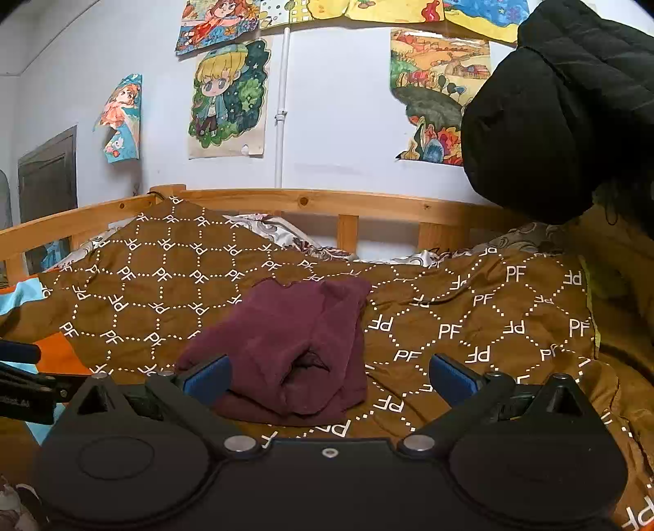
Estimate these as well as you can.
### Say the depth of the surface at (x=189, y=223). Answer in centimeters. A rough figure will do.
60

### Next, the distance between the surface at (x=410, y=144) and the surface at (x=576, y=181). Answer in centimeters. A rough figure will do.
43

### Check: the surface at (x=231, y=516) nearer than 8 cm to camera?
yes

